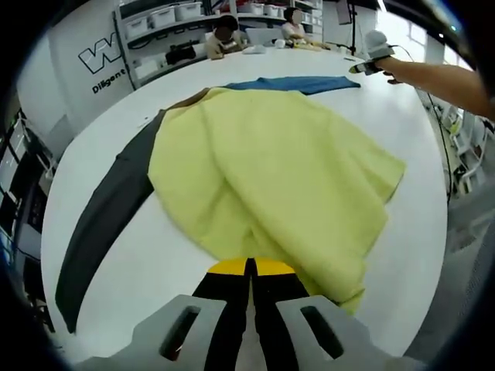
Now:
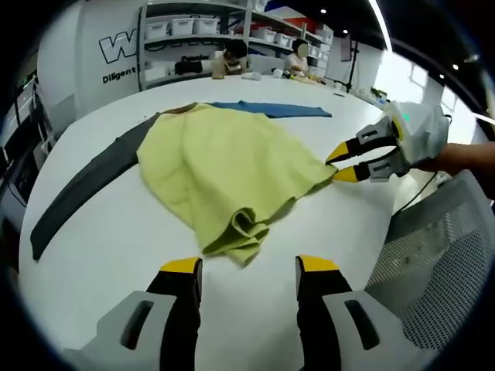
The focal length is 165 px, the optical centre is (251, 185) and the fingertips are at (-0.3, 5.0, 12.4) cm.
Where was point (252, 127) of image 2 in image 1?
[294, 111]
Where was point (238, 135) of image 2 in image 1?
[285, 126]
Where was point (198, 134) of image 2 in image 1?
[228, 128]
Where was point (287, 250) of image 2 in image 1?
[390, 289]
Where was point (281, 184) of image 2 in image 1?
[370, 194]
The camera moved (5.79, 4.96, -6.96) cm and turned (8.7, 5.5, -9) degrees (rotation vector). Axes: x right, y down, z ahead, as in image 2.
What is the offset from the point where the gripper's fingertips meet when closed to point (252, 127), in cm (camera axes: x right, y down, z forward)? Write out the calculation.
In image 1: (294, 111)
Lens distortion: too large to triangulate
Depth ≈ 31.0 cm
Right of the camera ≈ 0.3 cm
Down from the camera ≈ -11.3 cm
Offset = (right, down, depth) - fingertips = (0.3, -11.3, 31.0) - (-0.3, 5.0, 12.4) = (0.6, -16.3, 18.6) cm
Between the fingers? no
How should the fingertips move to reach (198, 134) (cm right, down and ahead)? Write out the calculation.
In image 1: (228, 128)
Lens distortion: too large to triangulate
Depth ≈ 28.2 cm
Right of the camera ≈ -9.7 cm
Down from the camera ≈ -9.5 cm
Offset = (right, down, depth) - fingertips = (-9.7, -9.5, 28.2) - (-0.3, 5.0, 12.4) = (-9.4, -14.5, 15.8) cm
Between the fingers? no
